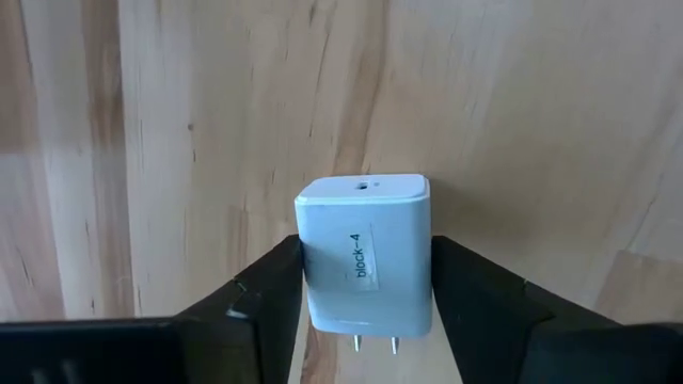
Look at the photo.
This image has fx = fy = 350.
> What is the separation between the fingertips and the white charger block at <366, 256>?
1.7cm
